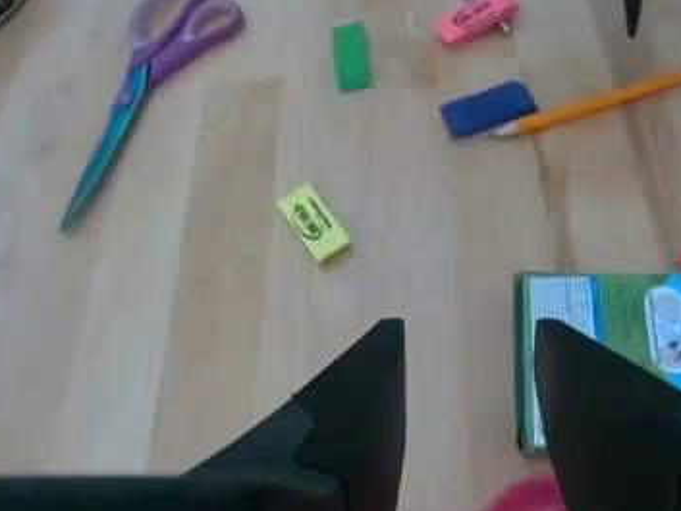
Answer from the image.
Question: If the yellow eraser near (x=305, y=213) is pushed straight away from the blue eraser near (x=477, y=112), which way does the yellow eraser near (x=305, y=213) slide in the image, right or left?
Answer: left

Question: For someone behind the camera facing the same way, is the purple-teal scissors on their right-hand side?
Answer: no

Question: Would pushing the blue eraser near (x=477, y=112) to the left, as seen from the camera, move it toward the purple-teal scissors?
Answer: yes

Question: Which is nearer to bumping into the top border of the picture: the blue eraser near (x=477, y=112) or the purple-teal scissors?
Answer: the purple-teal scissors

